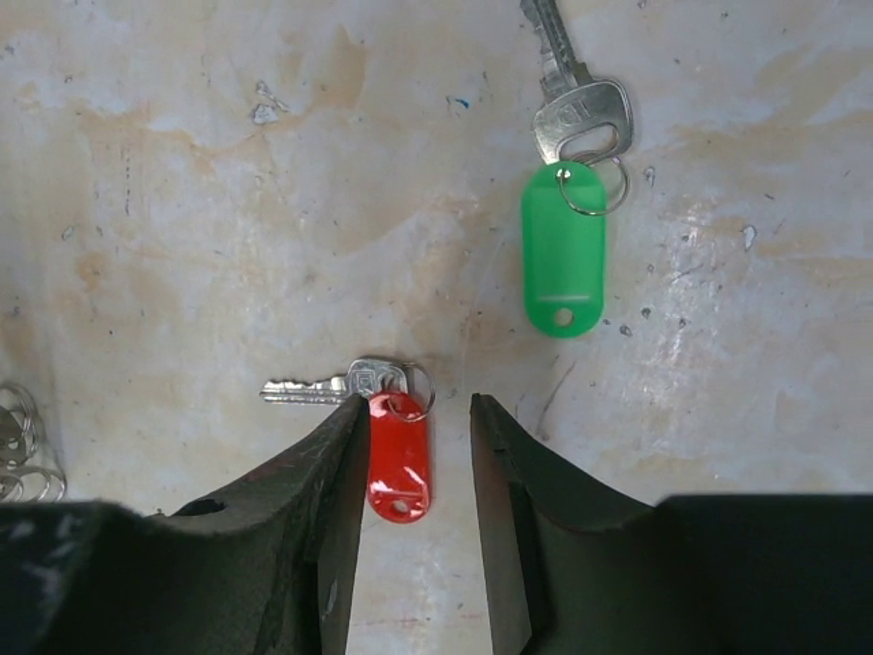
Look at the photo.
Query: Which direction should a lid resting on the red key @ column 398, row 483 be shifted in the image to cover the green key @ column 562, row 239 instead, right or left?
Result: right
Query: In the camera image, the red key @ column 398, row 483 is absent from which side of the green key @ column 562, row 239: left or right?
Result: right
